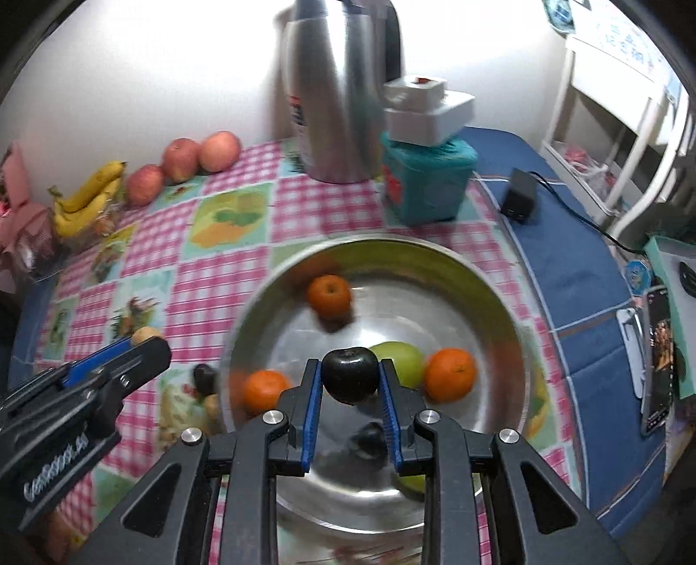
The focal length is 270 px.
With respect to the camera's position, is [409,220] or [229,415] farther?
[409,220]

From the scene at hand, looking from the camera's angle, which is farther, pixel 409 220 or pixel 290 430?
pixel 409 220

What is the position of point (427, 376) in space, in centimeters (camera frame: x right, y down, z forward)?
(5.7, 5.5, 17.8)

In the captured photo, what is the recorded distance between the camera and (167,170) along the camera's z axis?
0.345 metres

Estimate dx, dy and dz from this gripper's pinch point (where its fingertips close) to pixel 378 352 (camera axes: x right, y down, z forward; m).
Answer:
(0.020, 0.000, 0.046)

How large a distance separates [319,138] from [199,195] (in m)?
0.209

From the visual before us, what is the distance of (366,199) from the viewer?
300 mm

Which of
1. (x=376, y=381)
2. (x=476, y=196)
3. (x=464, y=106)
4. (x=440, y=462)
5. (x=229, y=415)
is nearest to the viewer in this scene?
(x=440, y=462)

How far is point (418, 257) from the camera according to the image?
224 mm

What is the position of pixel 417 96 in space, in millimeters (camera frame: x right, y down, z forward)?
(55, -157, 158)

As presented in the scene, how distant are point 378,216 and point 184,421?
0.290 meters

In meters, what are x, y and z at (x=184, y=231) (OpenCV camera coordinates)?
(-0.219, -0.090, 0.304)

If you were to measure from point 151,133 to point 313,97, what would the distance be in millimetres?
351

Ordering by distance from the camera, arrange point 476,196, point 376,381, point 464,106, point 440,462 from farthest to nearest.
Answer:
point 476,196, point 464,106, point 376,381, point 440,462

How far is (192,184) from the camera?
1.200ft

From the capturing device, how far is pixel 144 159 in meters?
0.357

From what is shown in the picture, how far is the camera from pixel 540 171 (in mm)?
324

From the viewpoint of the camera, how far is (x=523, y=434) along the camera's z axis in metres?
0.139

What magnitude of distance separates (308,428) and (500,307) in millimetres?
179

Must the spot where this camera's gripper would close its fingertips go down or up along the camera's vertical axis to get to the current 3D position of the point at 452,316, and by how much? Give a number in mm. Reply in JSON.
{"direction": "up", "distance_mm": 21}

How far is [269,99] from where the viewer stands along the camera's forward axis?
336 millimetres

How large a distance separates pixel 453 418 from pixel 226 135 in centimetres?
47.1

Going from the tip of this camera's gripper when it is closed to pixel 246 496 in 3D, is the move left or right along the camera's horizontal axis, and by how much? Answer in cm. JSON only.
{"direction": "left", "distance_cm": 2.4}

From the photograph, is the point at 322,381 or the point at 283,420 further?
the point at 322,381

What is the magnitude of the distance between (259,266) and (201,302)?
7.4cm

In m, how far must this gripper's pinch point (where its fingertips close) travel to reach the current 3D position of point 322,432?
0.089

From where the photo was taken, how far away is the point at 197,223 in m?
0.309
